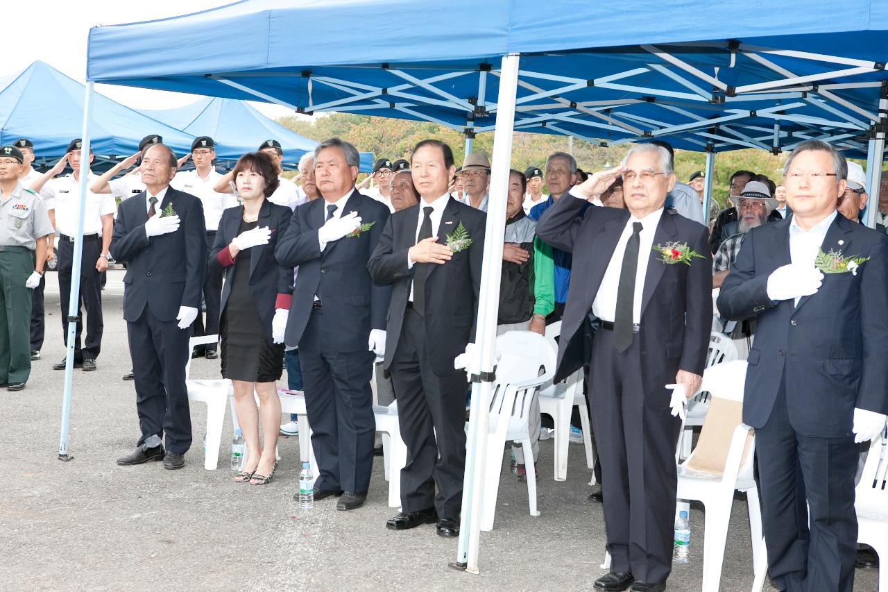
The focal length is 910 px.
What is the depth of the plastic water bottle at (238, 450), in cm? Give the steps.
Opposite edges: (237, 428), (237, 473)
Real size ≈ 29.1 cm
Apparent size = 473 - 428 = 45 px
Distance from the camera = focal length × real size / apparent size = 910 × 29.1 / 45 = 588.5 cm
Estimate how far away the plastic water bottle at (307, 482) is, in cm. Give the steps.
Opposite edges: (307, 461), (304, 508)
Real size ≈ 26.6 cm
Apparent size = √((307 - 304)² + (508 - 461)²) = 47 px
Distance from the camera = focal length × real size / apparent size = 910 × 26.6 / 47 = 515.0 cm
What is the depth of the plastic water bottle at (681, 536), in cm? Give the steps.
Opposite edges: (683, 510), (681, 563)
Real size ≈ 26.2 cm
Apparent size = √((683 - 681)² + (563 - 510)²) = 53 px
Distance from the camera = focal length × real size / apparent size = 910 × 26.2 / 53 = 449.8 cm
